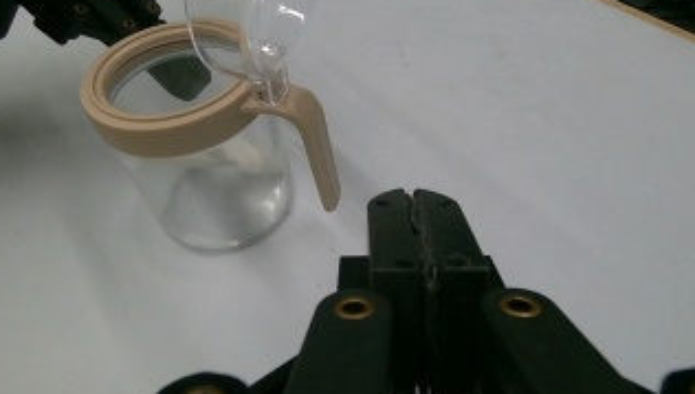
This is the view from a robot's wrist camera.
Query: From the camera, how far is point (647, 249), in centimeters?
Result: ~24.5 cm
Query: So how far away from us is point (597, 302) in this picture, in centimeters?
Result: ~22.9 cm
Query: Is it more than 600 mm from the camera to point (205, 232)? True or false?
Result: false
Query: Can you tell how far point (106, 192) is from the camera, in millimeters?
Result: ~295 mm
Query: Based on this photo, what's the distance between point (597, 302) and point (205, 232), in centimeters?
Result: ~20.0 cm
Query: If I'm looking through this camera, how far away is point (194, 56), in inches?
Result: ~9.7 in
